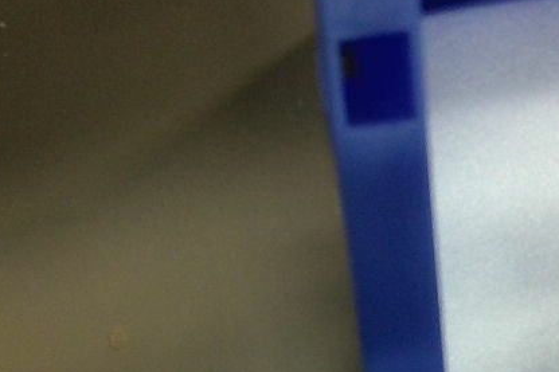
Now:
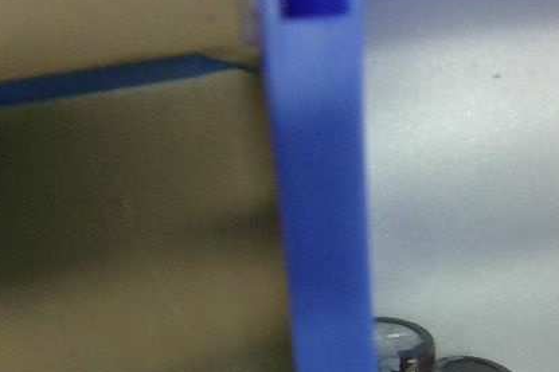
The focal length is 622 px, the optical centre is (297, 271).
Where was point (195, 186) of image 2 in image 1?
out of view
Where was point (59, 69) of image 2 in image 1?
out of view
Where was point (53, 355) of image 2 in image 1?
out of view
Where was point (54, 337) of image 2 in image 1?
out of view
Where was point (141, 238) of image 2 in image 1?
out of view
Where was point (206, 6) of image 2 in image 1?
out of view
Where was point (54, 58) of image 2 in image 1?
out of view
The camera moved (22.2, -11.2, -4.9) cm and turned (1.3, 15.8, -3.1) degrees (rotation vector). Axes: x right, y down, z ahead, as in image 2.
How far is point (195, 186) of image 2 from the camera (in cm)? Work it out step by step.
Same point in image 1: out of view, so can't triangulate
Depth ≈ 26.3 cm
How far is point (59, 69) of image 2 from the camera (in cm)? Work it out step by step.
Same point in image 1: out of view, so can't triangulate
Depth ≈ 23.7 cm
